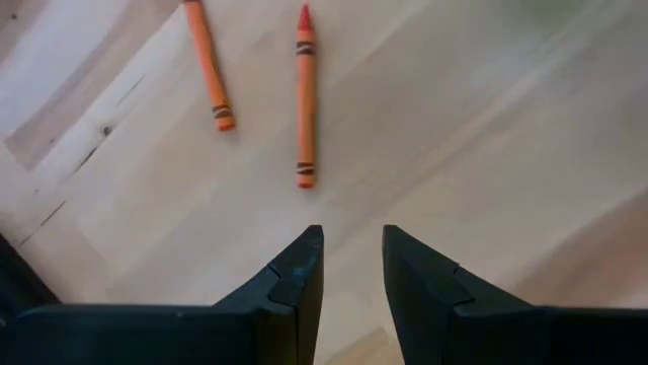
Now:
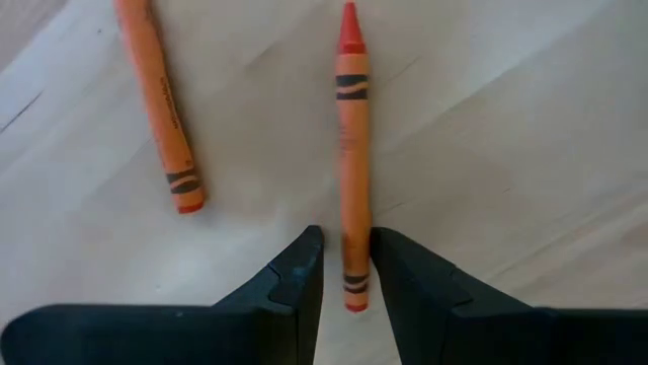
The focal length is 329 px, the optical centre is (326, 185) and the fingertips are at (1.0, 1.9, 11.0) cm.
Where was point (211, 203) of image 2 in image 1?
[237, 128]
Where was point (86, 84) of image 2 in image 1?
[170, 65]
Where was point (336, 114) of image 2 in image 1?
[296, 63]
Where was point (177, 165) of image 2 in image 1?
[218, 101]
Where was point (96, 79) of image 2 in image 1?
[176, 62]
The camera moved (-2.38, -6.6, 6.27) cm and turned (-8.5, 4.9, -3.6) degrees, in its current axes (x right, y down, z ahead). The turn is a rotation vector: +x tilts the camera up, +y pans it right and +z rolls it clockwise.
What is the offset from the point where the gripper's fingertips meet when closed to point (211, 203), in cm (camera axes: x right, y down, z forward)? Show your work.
Match in image 1: (237, 128)
Lens distortion: small
With the camera's turn undone = (237, 128) rotated by (8.5, -4.9, 3.6) degrees = (207, 67)
Parallax in y = 67 - 203 = -136 px
Pixels from centre = 67 - 185 = -118 px
Depth = (focal length * move down - pixels from centre * move ahead) / parallax = (329 * (-6.6) - (-118) * 6.27) / (-136) = (-2171.4 - (-739.86)) / (-136) = -1431.54 / (-136) = 10.5 cm
Right of the camera = (x - centre x) * depth / focal length = (211 - 326) * 10.5 / 329 = -3.7 cm
Down from the camera = (y - centre y) * depth / focal length = (203 - 185) * 10.5 / 329 = 0.6 cm
From the fingertips = (right, down, depth) - fingertips = (-3.7, 0.6, 10.5) - (1.0, 1.9, 11.0) = (-4.7, -1.3, -0.5) cm
Between the fingers? maybe
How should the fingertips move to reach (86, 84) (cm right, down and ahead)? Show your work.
Match in image 1: (170, 65)
Lens distortion: small
With the camera's turn undone = (170, 65) rotated by (8.5, -4.9, 3.6) degrees = (131, -13)
Parallax in y = -13 - 84 = -97 px
Pixels from centre = -13 - 185 = -198 px
Depth = (focal length * move down - pixels from centre * move ahead) / parallax = (329 * (-6.6) - (-198) * 6.27) / (-97) = (-2171.4 - (-1241.46)) / (-97) = -929.94 / (-97) = 9.6 cm
Right of the camera = (x - centre x) * depth / focal length = (86 - 326) * 9.6 / 329 = -7.0 cm
Down from the camera = (y - centre y) * depth / focal length = (84 - 185) * 9.6 / 329 = -2.9 cm
From the fingertips = (right, down, depth) - fingertips = (-7.0, -2.9, 9.6) - (1.0, 1.9, 11.0) = (-8.0, -4.8, -1.4) cm
Between the fingers? no
